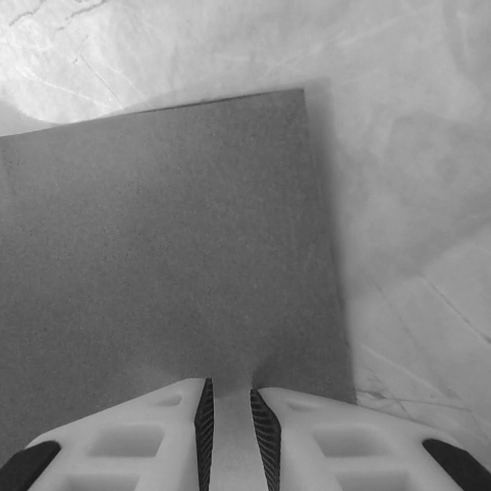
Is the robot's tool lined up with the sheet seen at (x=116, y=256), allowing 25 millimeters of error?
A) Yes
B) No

B) No

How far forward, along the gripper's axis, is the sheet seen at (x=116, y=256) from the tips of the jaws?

7 millimeters.

